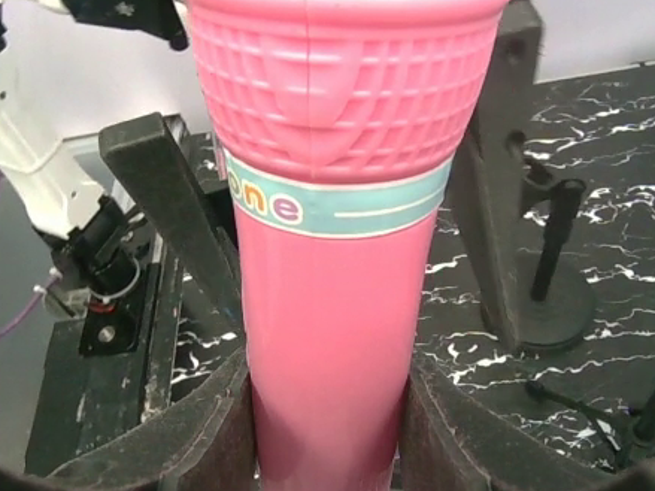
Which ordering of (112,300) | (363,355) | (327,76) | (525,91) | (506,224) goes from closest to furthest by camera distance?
(327,76), (363,355), (525,91), (506,224), (112,300)

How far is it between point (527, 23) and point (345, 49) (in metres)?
0.128

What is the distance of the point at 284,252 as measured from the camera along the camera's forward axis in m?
0.093

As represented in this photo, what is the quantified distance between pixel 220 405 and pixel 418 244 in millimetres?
44

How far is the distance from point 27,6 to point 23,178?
35.4cm

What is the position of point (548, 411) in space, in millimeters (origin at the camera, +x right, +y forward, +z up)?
(209, 540, -157)

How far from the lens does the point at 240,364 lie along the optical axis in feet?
0.411

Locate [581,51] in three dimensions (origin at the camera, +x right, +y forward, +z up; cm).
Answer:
(36.8, 85.6, 28.0)

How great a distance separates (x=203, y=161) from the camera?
0.866 metres

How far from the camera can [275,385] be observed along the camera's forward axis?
0.112 metres

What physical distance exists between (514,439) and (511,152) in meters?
0.138

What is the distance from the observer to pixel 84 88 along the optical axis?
87.8 cm

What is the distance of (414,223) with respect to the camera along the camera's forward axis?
0.093 metres

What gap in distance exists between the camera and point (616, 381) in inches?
21.48

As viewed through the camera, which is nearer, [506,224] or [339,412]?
[339,412]

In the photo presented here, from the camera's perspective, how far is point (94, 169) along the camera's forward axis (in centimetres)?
88.8

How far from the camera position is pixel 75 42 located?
2.688 feet

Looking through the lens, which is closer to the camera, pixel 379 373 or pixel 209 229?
pixel 379 373

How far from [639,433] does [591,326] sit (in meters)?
0.175

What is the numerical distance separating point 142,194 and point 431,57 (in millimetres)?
138

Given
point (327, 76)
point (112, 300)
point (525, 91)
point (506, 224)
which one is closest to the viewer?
point (327, 76)

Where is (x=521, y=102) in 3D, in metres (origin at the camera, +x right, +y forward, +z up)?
(0.063, 0.193, 0.047)

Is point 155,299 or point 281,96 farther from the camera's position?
point 155,299
